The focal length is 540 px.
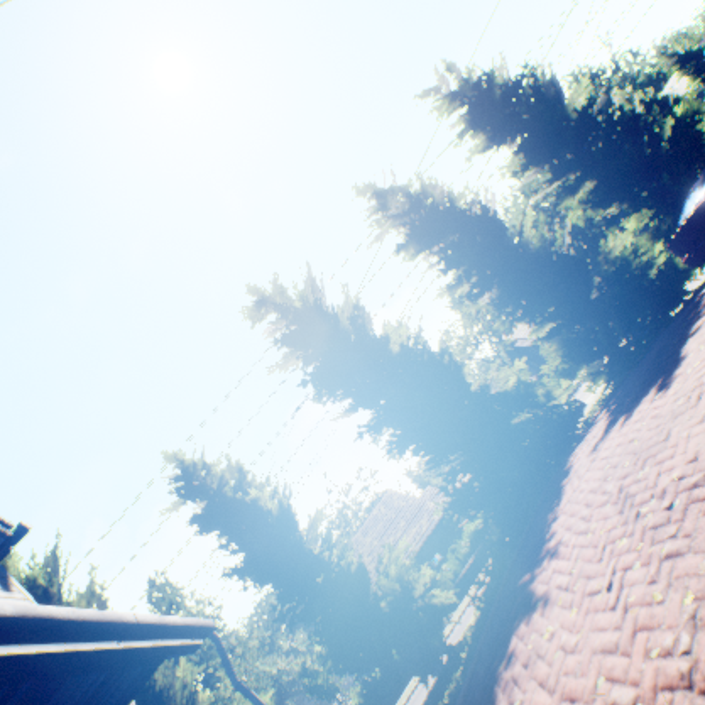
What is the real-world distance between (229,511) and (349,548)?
10.9 feet

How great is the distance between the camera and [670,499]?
177 inches

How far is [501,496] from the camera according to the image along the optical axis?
13.7 meters

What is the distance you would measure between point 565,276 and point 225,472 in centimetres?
1096

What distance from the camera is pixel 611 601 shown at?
424 cm

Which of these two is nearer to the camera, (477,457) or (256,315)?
(477,457)

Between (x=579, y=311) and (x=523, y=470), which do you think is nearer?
(x=523, y=470)

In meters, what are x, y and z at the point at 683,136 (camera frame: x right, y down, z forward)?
(9.77, -6.27, 17.42)

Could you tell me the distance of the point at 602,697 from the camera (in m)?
3.41

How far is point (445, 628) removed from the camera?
1062 inches

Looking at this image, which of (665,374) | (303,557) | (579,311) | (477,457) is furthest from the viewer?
(579,311)

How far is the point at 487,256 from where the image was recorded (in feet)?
56.3

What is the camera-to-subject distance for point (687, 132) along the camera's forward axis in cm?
1725

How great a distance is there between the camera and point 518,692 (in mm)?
4780

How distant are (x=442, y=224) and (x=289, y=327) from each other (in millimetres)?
5715

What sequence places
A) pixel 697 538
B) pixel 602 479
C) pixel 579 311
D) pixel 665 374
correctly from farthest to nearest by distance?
pixel 579 311 > pixel 665 374 > pixel 602 479 > pixel 697 538

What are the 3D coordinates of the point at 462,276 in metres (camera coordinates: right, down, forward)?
(3.45, -2.30, 17.80)

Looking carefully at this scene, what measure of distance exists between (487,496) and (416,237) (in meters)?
8.35

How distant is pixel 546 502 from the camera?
10.1m

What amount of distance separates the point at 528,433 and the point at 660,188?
1025 cm

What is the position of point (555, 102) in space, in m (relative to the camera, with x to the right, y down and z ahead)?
(6.77, -8.27, 19.65)

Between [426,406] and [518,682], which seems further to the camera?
[426,406]

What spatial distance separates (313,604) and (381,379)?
676 centimetres
